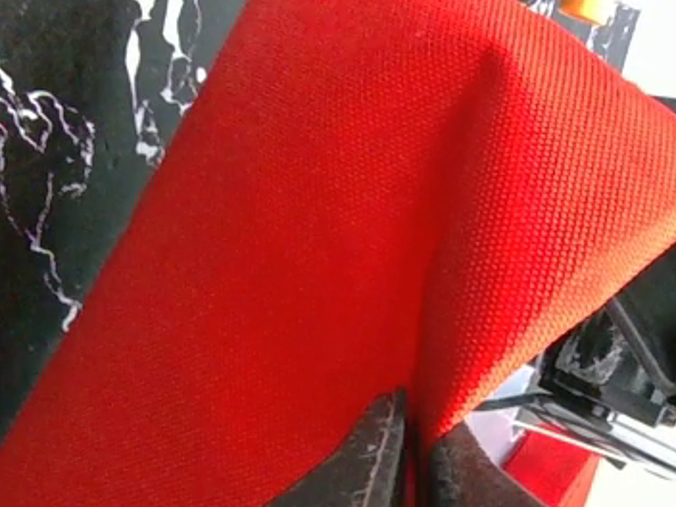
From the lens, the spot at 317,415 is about 14.5 centimeters away.
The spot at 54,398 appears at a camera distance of 18.5 centimeters.
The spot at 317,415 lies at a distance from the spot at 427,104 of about 6.2 centimeters.
